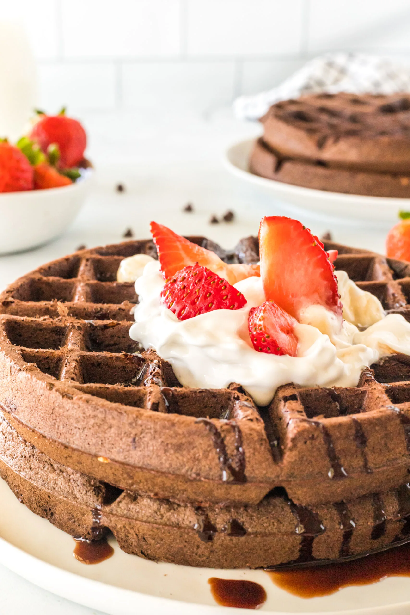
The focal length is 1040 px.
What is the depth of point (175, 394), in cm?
33.8
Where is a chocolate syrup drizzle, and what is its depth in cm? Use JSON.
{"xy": [223, 453], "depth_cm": 31.7}
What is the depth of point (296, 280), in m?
0.366
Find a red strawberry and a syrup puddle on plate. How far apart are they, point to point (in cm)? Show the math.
Red strawberry: pixel (193, 254), depth ≈ 39.6 cm
Syrup puddle on plate: pixel (237, 593), depth ≈ 31.6 cm
Gap in the image plane ≈ 10.8 cm
Depth gap = 39.6 − 31.6 = 8.0 cm
Distance = √(gap in the image plane² + depth gap²) = √(10.8² + 8.0²) = 13.4 cm
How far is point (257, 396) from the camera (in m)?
0.347
